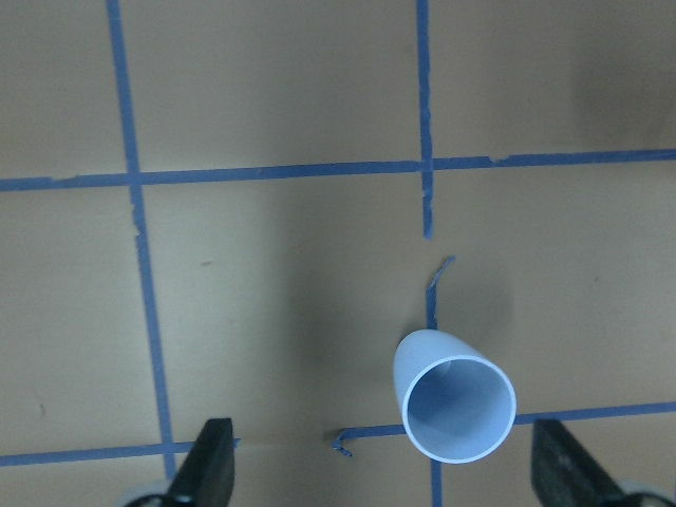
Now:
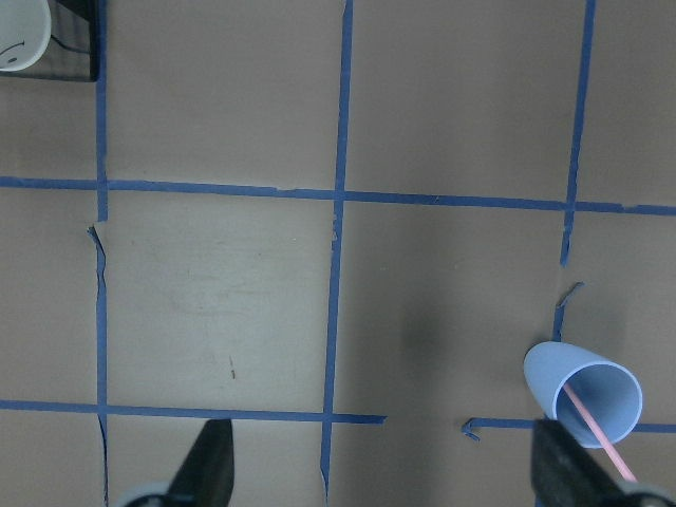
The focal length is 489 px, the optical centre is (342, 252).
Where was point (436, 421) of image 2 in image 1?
[299, 439]
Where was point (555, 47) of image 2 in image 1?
out of view
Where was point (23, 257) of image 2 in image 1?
out of view
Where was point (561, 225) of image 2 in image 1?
[419, 189]
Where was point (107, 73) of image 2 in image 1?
out of view
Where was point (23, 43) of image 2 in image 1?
out of view
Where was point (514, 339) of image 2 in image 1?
[381, 331]
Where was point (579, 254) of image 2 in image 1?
[445, 222]
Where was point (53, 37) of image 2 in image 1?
out of view
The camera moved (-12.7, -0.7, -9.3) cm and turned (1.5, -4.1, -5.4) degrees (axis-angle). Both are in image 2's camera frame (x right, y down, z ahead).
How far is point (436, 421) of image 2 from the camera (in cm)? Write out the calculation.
Match in image 1: (299, 439)
Lens distortion: small
With the camera's turn undone = (299, 439) rotated by (-1.5, 4.1, 5.4) degrees = (316, 450)
Parallax in x = 316 - 436 = -120 px
Pixels from centre = 316 - 342 = -26 px
Depth = (focal length * move right - pixels from centre * move ahead) / parallax = (489 * (-12.7) - (-26) * (-9.3)) / (-120) = (-6210.3 - 241.8) / (-120) = -6452.1 / (-120) = 53.8 cm
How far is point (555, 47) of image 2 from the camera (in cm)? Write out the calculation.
Match in image 1: out of view, so can't triangulate
Depth ≈ 49.2 cm
